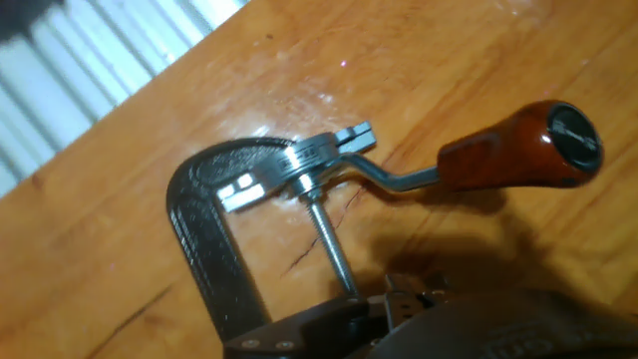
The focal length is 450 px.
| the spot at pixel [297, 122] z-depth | 430 mm |
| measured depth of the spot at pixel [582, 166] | 198 mm |
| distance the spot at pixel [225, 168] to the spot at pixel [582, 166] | 297 mm |
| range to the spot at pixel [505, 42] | 434 mm |
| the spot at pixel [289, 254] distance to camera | 425 mm |
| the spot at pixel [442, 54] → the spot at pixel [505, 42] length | 62 mm |
